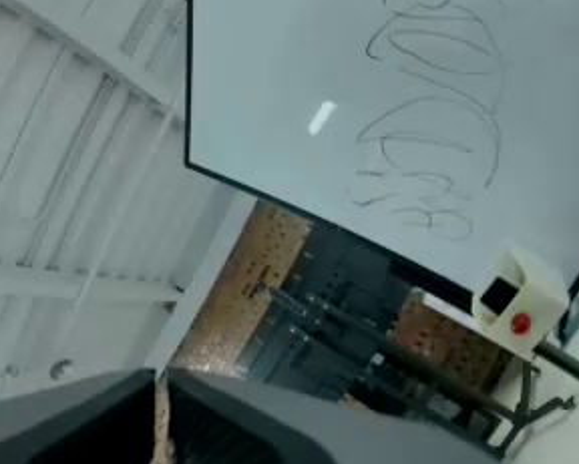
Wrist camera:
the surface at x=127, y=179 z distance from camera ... 78 in
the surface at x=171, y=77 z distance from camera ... 77 in
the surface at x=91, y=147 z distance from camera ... 63 in
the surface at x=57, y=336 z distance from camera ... 74 in
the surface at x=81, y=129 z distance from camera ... 58 in
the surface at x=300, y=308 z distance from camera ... 75 in
